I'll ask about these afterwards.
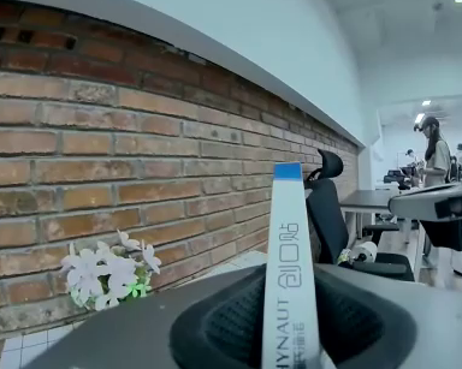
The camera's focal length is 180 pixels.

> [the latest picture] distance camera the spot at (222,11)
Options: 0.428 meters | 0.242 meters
0.428 meters
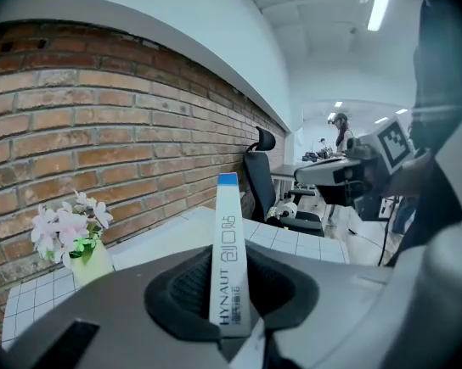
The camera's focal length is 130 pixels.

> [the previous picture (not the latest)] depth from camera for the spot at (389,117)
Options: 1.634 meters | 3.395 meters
3.395 meters
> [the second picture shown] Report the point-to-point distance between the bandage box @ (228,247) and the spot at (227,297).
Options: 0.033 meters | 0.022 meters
0.033 meters
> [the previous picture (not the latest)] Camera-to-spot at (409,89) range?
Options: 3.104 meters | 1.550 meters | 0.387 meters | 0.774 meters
1.550 meters
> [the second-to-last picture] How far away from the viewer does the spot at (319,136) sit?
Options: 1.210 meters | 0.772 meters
1.210 meters
